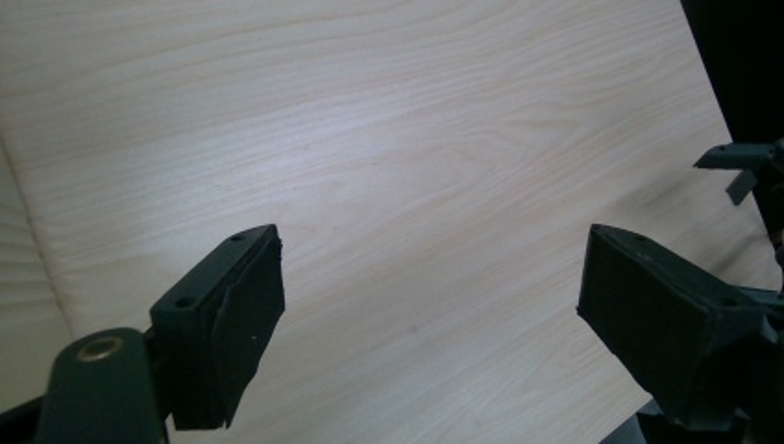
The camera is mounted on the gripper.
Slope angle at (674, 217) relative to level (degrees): 0
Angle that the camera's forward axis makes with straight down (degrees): 21
